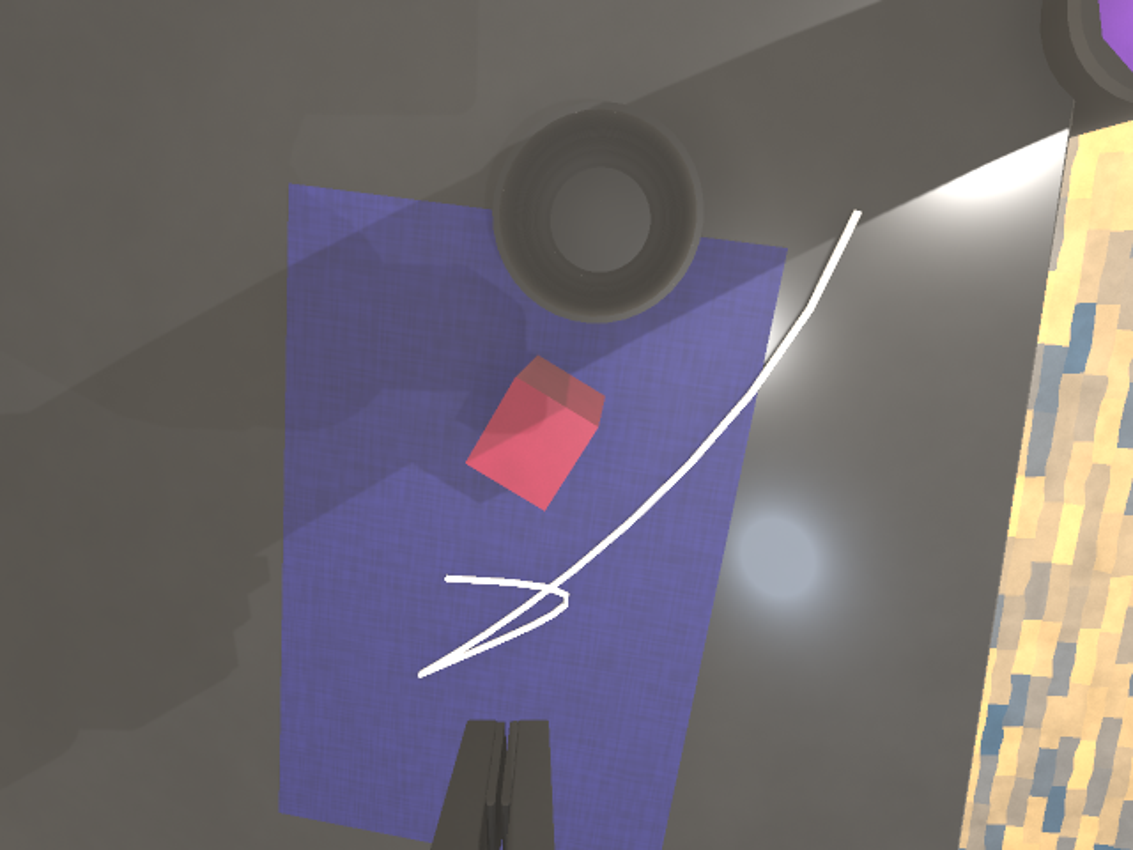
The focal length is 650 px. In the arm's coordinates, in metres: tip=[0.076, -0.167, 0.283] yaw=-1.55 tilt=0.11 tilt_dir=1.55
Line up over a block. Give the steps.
Block: pixel (539, 432)
Going straight down, the gripper lands at: (595, 416)
Gap right in the picture ≈ -0.021 m
Gap up in the picture ≈ 0.007 m, after correcting for the viewing angle (in raw pixels, the point is below the landing spot)
Picture right, in the arm's axes = (cos(yaw), sin(yaw)) = (cos(-1.55), sin(-1.55)) = (0.021, -1.000)
Picture up, in the arm's axes = (-sin(yaw), cos(yaw)) = (1.000, 0.021)
Move = gap right × picture right + gap up × picture up = -0.021 × (0.021, -1.000) + 0.007 × (1.000, 0.021) = (0.007, 0.021) m
New position = tip + move = (0.076, -0.167) + (0.007, 0.021) = (0.083, -0.146) m
Length of the move = √(0.007² + 0.021²) = 0.022 m
Lined up already (within 0.02 m)? 0.022 ≥ 0.02, so no
